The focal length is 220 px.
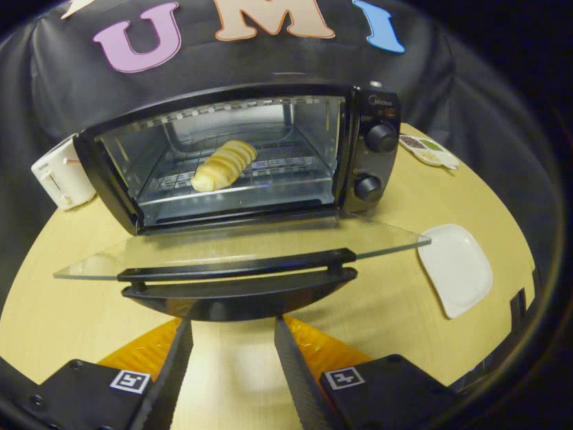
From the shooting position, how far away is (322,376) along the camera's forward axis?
6.5 centimetres

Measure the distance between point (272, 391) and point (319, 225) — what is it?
231mm

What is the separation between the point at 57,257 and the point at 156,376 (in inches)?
16.27

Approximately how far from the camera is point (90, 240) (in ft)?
0.903

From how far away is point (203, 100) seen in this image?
0.158 m

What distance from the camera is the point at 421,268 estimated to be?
250 mm

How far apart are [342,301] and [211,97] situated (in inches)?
10.13

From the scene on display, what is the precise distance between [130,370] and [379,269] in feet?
0.880

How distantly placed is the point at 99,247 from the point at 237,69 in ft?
2.074

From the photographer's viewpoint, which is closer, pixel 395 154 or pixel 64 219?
pixel 395 154

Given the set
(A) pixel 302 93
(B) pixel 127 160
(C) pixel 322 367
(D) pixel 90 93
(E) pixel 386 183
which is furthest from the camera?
(D) pixel 90 93

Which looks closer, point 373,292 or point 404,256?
point 373,292

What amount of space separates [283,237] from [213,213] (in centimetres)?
9.4

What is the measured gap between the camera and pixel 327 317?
0.683 feet

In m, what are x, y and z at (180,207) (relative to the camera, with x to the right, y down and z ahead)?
(-0.137, -0.014, 0.269)

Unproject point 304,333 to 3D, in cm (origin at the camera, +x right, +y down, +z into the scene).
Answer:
(1.4, 7.5, 11.0)

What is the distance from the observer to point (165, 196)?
0.268 meters

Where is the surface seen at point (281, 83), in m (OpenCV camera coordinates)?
(0.004, -0.130, 0.163)

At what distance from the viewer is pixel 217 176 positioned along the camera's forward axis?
0.233 m

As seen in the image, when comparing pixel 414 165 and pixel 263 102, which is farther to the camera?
pixel 414 165

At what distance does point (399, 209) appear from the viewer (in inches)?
13.32

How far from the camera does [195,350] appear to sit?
0.557 ft

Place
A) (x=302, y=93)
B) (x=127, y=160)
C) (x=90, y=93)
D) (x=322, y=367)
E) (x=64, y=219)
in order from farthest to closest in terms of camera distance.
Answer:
1. (x=90, y=93)
2. (x=64, y=219)
3. (x=127, y=160)
4. (x=302, y=93)
5. (x=322, y=367)
